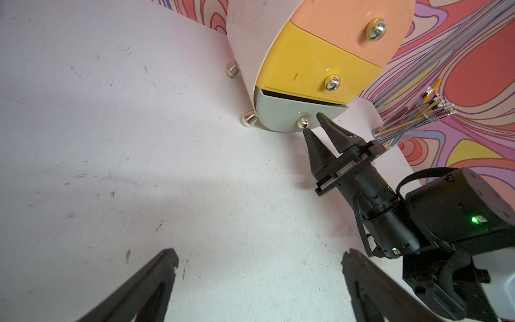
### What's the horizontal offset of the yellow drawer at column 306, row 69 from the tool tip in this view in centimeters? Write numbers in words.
right: six centimetres

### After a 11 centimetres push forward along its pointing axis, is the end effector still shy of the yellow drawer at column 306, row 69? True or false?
true

